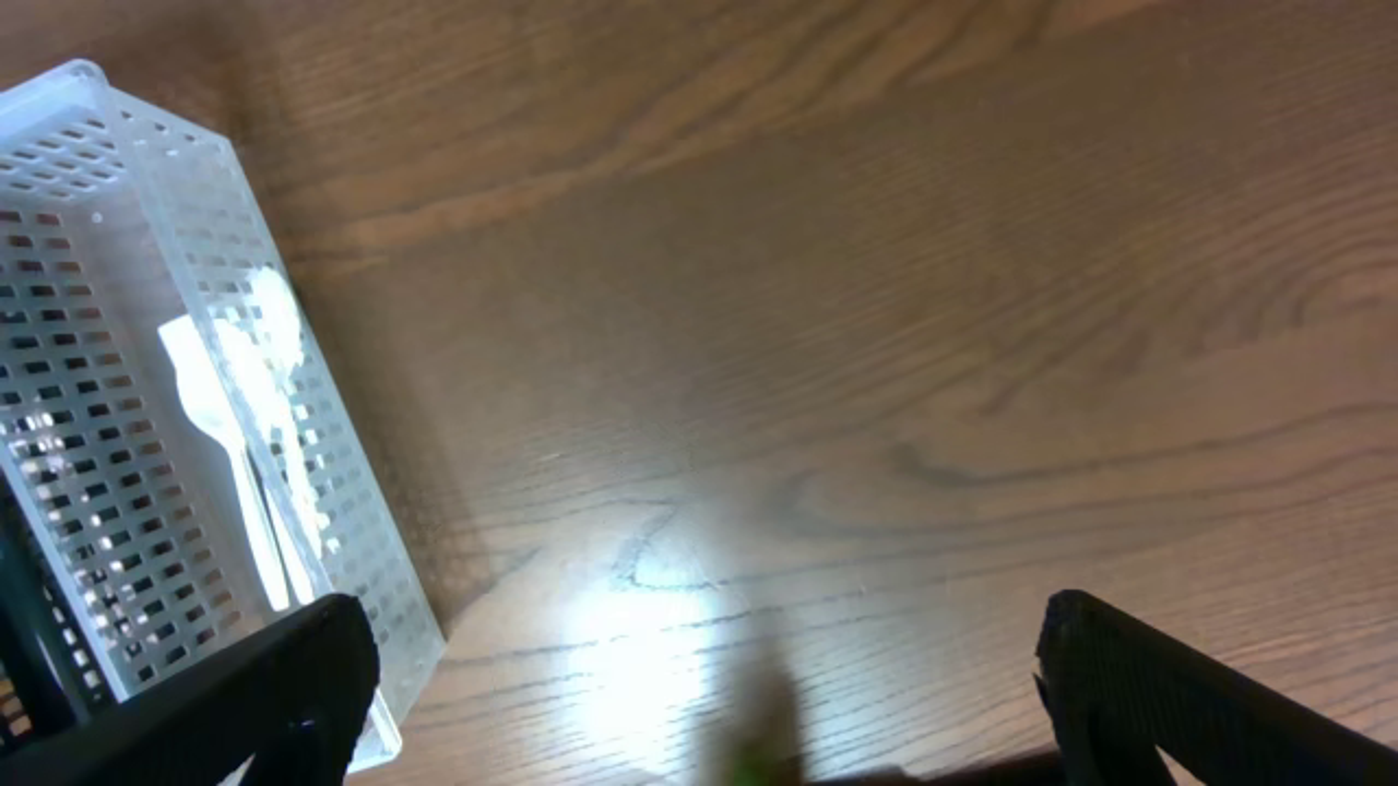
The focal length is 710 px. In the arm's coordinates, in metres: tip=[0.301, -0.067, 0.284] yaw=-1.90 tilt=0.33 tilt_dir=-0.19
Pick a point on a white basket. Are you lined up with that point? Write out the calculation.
White basket: pixel (143, 516)
Going straight down, the gripper lands at: (721, 401)
Error right in the picture ≈ -0.307 m
Error up in the picture ≈ -0.061 m
Picture right, in the arm's axes = (cos(yaw), sin(yaw)) = (cos(-1.90), sin(-1.90)) = (-0.323, -0.946)
Picture up, in the arm's axes = (-sin(yaw), cos(yaw)) = (0.946, -0.323)
Move = error right × picture right + error up × picture up = -0.307 × (-0.323, -0.946) + (-0.061) × (0.946, -0.323) = (0.041, 0.310) m
Goal = tip + move = (0.301, -0.067) + (0.041, 0.310) = (0.342, 0.243) m
Length of the move = √(0.041² + 0.310²) = 0.313 m
Lined up (within 0.02 m)? 0.313 ≥ 0.02, so no
